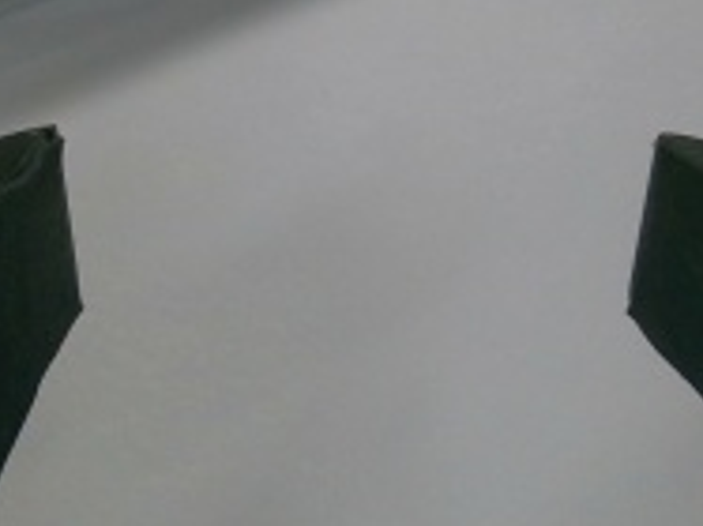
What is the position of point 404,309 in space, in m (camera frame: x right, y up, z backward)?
(0.014, -0.012, -0.220)

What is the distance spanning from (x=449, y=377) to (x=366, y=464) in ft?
0.10

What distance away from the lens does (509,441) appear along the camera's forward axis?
20.9 centimetres

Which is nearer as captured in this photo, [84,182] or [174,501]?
[174,501]

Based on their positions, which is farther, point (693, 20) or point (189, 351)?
point (693, 20)

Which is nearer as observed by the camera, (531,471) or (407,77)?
(531,471)

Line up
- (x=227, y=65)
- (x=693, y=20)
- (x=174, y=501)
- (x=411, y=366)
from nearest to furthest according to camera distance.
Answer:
(x=174, y=501), (x=411, y=366), (x=227, y=65), (x=693, y=20)

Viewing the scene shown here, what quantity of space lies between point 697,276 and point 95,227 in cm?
16.0

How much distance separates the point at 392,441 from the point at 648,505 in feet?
0.21

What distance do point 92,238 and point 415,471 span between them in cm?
10.2

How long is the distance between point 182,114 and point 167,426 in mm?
92

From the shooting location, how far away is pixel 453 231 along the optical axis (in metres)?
0.23

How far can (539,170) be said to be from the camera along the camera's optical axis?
0.25 metres

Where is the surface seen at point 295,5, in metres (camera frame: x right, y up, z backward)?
(-0.019, 0.084, -0.260)

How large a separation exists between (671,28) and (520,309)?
126 millimetres

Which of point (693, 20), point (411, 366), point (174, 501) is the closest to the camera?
point (174, 501)

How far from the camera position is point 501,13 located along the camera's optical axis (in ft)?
0.89

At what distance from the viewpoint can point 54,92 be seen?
0.760 feet

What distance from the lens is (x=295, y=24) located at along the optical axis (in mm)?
256

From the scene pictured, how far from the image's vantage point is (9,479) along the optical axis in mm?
186

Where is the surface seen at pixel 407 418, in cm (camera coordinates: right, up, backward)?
(1.4, -3.8, -20.8)

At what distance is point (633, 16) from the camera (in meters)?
0.28

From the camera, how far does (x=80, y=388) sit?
19.7 centimetres
